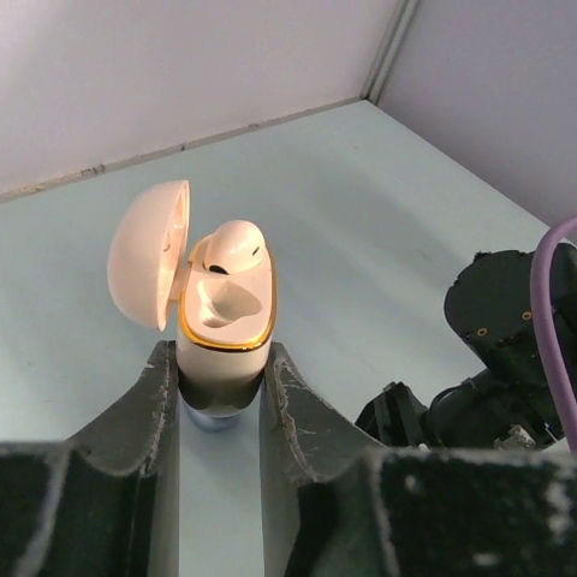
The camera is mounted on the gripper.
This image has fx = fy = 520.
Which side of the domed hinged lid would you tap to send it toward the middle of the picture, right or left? left
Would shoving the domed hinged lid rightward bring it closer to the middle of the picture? yes
